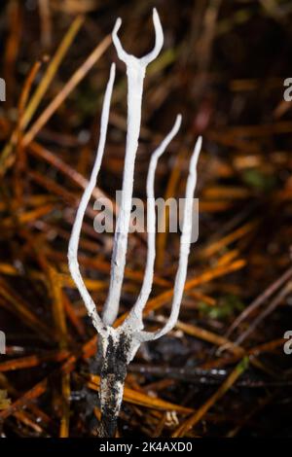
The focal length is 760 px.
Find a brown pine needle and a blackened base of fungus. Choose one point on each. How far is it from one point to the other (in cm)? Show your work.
Brown pine needle: at (211, 400), depth: about 9.5 cm
Blackened base of fungus: at (112, 382), depth: about 8.2 cm
Offset in the image plane: about 1.3 cm
Depth offset = 9.5 - 8.2 = 1.3 cm
Total distance = sqrt(offset in the image plane^2 + depth offset^2) = sqrt(1.3^2 + 1.3^2) = 1.8 cm
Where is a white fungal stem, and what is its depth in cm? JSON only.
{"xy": [128, 163], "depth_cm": 7.6}
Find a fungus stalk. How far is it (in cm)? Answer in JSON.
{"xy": [132, 327], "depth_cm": 8.0}
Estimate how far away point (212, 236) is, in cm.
12.7
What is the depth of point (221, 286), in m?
0.114
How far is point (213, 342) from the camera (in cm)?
10.4
